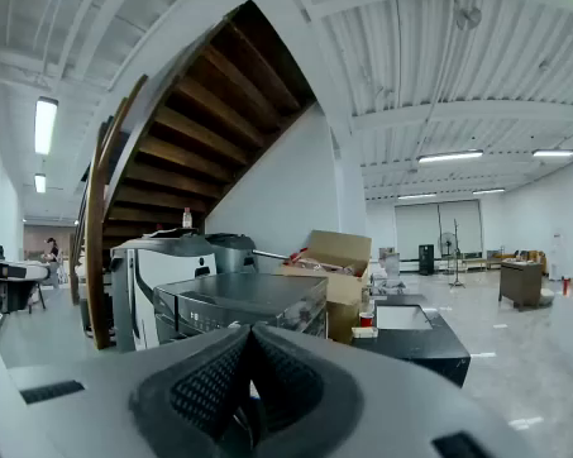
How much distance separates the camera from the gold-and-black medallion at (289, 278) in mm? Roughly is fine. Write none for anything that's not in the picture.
none
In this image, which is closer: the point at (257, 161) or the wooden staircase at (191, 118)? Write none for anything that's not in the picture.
The wooden staircase at (191, 118)
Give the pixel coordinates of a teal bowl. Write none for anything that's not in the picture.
none
